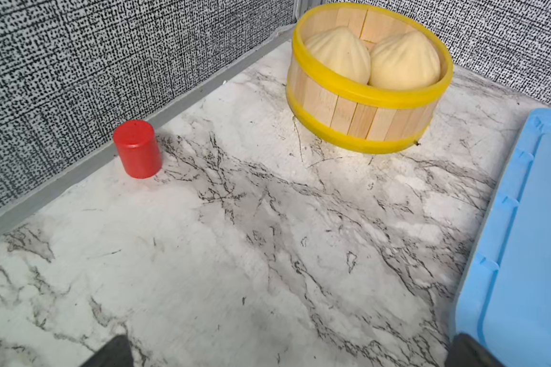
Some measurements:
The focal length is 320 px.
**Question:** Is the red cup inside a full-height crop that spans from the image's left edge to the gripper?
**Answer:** yes

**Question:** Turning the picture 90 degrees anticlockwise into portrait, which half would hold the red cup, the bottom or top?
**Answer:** bottom

